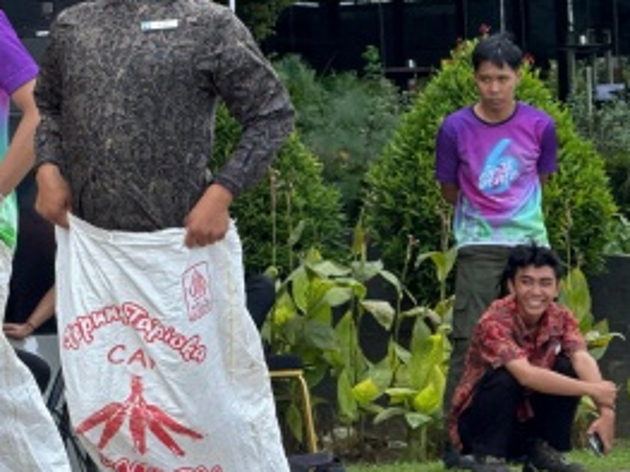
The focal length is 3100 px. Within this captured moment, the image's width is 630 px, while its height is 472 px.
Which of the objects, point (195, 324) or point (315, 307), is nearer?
point (195, 324)

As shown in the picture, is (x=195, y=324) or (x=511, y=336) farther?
(x=511, y=336)

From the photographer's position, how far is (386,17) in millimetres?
31811

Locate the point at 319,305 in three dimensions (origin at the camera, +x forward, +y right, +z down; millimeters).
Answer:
(14682, 23, 329)

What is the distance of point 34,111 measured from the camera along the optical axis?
28.6 ft

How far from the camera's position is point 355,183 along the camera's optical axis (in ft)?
72.3

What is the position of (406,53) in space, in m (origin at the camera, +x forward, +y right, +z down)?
(31.70, 0.93, -1.86)

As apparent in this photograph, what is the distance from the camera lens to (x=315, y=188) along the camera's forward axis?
16562mm

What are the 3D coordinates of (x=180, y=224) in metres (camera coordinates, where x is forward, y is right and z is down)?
(7.93, -0.34, -0.03)

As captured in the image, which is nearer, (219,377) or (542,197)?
(219,377)

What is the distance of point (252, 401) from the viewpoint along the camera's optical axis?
793 cm

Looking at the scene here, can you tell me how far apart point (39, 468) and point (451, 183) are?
5.62 meters

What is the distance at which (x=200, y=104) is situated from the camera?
806 centimetres

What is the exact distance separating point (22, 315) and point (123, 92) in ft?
15.2

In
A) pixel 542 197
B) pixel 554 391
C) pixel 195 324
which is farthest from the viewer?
pixel 542 197

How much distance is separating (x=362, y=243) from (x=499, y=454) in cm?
277

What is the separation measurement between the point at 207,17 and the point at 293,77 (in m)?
17.9

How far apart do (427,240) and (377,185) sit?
0.56 meters

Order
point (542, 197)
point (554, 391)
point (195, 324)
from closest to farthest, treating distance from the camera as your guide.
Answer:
1. point (195, 324)
2. point (554, 391)
3. point (542, 197)

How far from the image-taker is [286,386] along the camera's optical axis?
1401 centimetres

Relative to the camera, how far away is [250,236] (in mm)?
16029

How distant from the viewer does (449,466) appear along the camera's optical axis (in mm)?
13479

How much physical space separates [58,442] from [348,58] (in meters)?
22.8
